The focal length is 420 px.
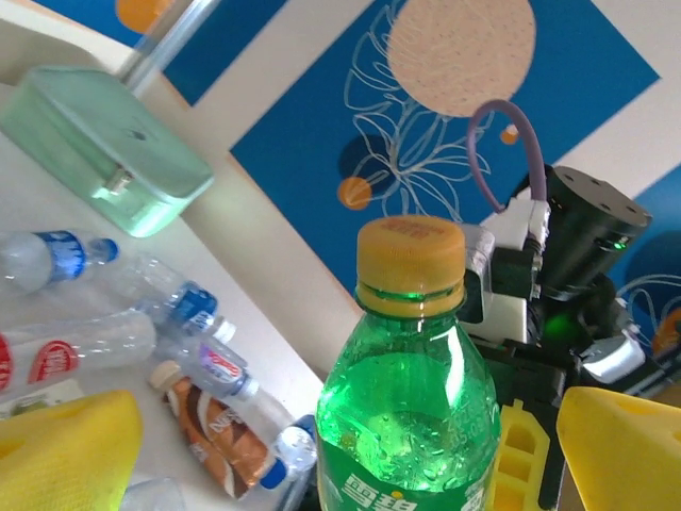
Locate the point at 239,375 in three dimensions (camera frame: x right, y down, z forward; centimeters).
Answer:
(-12.5, 14.9, 51.7)

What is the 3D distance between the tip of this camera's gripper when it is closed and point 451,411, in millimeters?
36

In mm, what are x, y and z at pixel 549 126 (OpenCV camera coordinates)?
(346, -214, 690)

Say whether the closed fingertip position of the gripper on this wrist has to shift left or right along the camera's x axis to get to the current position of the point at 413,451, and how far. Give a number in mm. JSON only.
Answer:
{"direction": "right", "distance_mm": 18}

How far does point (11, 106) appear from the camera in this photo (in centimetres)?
55.0

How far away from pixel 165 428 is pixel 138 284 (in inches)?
6.85

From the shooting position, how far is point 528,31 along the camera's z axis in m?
0.677

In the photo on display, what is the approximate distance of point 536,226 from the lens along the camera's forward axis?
0.177 meters

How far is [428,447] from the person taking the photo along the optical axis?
11.4 centimetres

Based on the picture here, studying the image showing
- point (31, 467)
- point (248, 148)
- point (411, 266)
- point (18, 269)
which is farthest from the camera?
point (248, 148)

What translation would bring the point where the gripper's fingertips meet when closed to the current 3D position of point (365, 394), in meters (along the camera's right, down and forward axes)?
(0.005, 0.005, 0.026)

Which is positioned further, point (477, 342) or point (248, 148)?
point (248, 148)

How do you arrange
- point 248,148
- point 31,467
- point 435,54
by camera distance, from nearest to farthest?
1. point 31,467
2. point 435,54
3. point 248,148

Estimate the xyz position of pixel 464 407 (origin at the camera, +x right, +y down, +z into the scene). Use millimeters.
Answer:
(34, 42, 116)

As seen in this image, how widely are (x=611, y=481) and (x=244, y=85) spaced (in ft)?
2.727

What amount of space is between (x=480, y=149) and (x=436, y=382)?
675 millimetres

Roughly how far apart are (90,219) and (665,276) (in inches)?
35.08

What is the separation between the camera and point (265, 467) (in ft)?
1.406

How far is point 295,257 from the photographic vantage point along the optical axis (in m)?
0.812

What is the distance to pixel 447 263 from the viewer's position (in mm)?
108

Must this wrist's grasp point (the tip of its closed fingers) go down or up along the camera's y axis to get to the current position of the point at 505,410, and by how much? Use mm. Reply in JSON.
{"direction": "down", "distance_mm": 28}

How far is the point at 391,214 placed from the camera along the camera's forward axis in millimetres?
763

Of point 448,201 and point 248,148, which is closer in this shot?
point 448,201

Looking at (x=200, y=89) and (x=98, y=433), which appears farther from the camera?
(x=200, y=89)

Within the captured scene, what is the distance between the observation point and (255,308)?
29.60 inches

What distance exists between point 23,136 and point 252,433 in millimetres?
493

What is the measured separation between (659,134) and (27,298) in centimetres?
89.0
